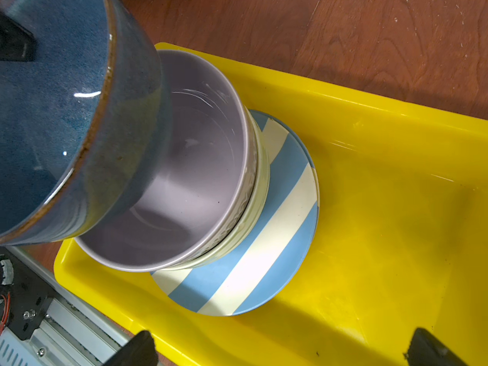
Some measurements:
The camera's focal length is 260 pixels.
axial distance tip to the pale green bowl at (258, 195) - 12 centimetres
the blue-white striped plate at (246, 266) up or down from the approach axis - down
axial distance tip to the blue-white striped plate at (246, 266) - 14 centimetres
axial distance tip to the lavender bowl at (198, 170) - 16 centimetres
